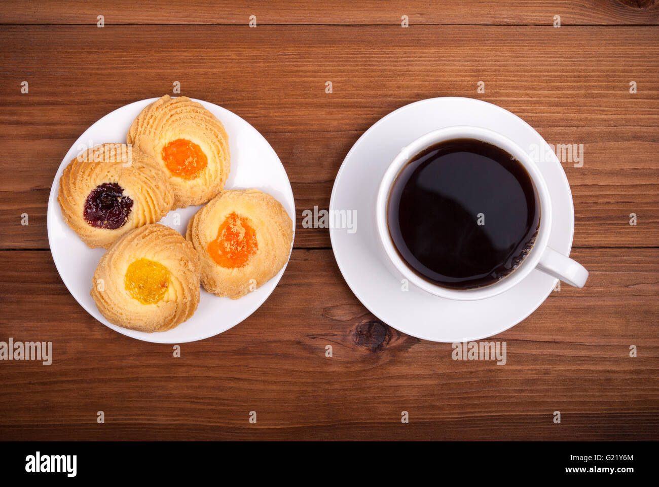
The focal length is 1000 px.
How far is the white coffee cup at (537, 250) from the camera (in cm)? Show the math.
Edge pixels: (385, 173), (583, 286)
Real size ≈ 12.5 cm
Size in pixels = √((583 − 385)² + (286 − 173)²) = 228 px
Depth = focal length × real size / size in pixels = 1000 × 12.5 / 228 = 54.8 cm
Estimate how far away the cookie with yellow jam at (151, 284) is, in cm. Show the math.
Edge pixels: (92, 278), (199, 278)
Real size ≈ 6.4 cm
Size in pixels = 199 − 92 = 107 px
Depth = focal length × real size / size in pixels = 1000 × 6.4 / 107 = 59.8 cm
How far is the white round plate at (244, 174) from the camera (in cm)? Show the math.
Edge pixels: (46, 216), (296, 216)
Real size ≈ 15.3 cm
Size in pixels = 296 − 46 = 250 px
Depth = focal length × real size / size in pixels = 1000 × 15.3 / 250 = 61.2 cm
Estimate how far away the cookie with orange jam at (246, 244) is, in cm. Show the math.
Edge pixels: (235, 189), (235, 299)
Real size ≈ 6.6 cm
Size in pixels = 299 − 189 = 110 px
Depth = focal length × real size / size in pixels = 1000 × 6.6 / 110 = 60.0 cm
